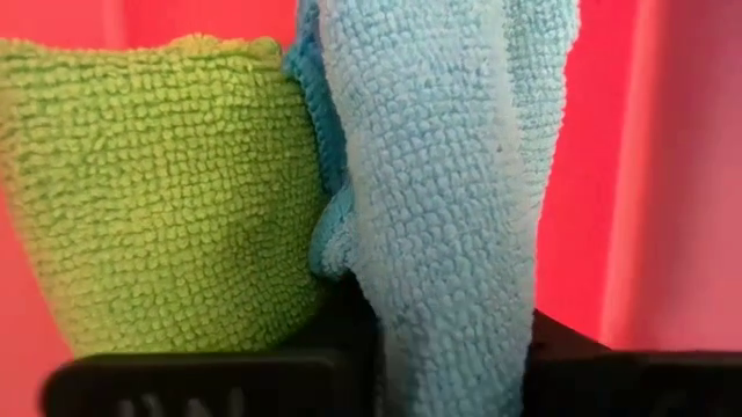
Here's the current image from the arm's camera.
My fingers reach the light blue towel at (451, 209) once I move 0.3 cm right, 3.4 cm up and 3.6 cm back.
The distance separating the lime green towel at (162, 209) from the fingertips is 6.7 cm.
